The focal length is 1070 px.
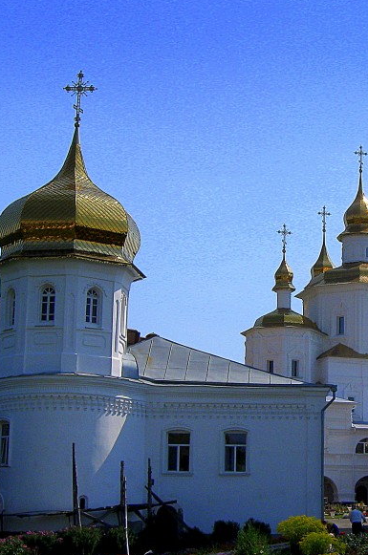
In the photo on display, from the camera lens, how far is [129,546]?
21.3 meters

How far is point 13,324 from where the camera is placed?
79.7 ft

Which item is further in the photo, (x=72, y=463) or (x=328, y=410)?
(x=328, y=410)

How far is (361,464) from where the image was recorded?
4666cm

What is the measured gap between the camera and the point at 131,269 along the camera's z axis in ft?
81.6

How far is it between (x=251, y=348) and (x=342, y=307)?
474cm

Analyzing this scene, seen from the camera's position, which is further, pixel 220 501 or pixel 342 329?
pixel 342 329

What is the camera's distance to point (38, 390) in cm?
2324

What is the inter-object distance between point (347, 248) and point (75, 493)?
31447mm

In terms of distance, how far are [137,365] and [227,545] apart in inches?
220

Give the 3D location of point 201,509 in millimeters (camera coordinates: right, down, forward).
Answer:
(396, 5358, 24746)

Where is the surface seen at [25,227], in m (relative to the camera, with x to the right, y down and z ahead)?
(-3.58, -1.12, 24.04)

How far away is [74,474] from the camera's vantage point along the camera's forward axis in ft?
74.0

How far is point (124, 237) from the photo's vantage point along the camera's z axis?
2444 cm

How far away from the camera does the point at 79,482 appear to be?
23.1 meters

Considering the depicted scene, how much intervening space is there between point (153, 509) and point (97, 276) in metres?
5.48

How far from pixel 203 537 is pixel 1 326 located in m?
6.64

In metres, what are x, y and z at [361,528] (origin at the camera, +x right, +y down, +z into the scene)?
(4.09, 5.78, 24.75)

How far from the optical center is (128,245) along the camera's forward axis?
24.9 metres

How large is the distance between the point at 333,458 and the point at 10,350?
2520cm
